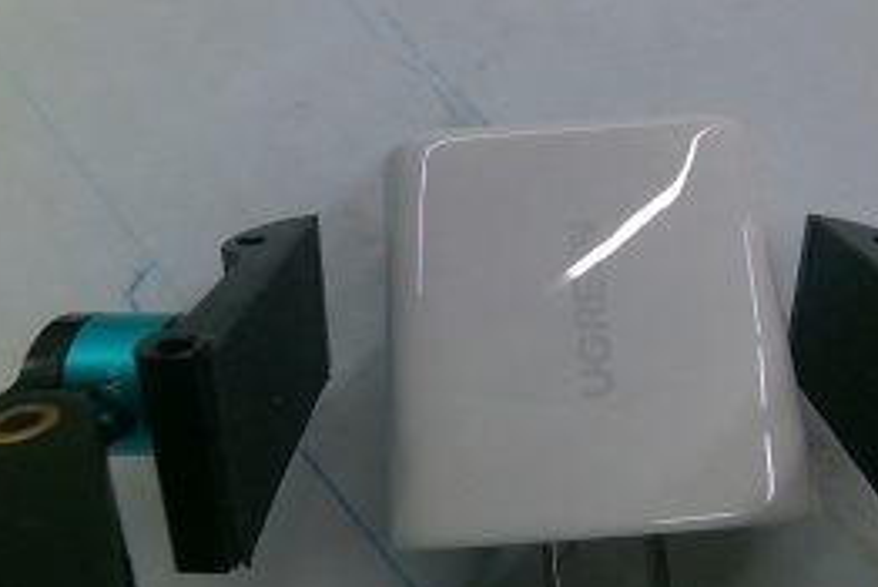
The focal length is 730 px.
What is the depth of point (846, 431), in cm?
8.4
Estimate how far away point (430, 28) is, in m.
0.128
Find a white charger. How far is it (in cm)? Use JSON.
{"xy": [591, 337], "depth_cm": 8.0}
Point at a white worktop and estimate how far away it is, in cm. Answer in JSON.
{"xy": [829, 8], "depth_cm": 12.8}
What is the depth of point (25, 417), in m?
0.062
